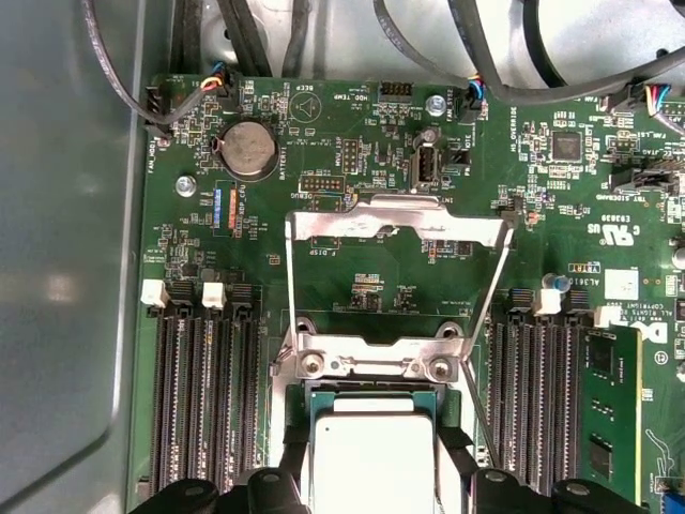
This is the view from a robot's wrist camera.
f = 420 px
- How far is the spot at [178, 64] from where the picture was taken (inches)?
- Roughly 7.0 in.
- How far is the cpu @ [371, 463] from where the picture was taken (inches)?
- Roughly 5.6 in.
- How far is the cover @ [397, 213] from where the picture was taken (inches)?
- Roughly 4.4 in.
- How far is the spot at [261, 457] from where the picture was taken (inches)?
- Roughly 6.2 in.
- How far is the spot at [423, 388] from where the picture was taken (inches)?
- Roughly 6.0 in.
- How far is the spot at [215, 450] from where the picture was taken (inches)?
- Roughly 6.1 in.
